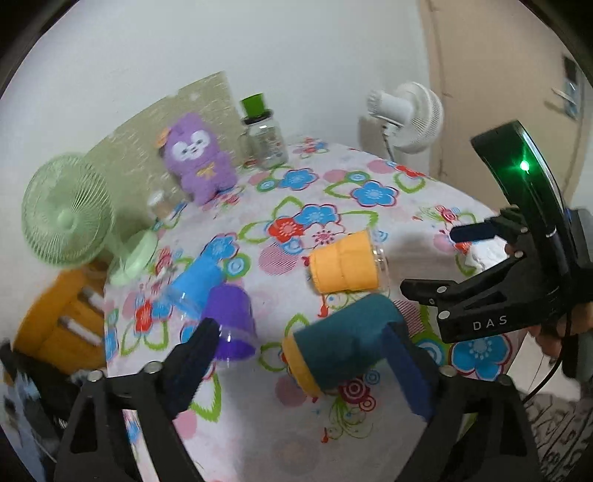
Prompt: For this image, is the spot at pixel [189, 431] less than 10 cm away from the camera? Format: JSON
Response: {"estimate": false}

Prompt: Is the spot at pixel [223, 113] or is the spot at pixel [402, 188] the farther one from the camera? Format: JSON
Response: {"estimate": "spot at pixel [223, 113]"}

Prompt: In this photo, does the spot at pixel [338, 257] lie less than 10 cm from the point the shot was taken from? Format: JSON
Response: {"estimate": false}

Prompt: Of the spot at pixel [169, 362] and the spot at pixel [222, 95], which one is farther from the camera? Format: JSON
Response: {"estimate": "spot at pixel [222, 95]"}

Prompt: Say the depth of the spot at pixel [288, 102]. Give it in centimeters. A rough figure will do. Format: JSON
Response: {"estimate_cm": 58}

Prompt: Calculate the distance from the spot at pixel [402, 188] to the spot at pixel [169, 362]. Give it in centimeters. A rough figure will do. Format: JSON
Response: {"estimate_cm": 41}

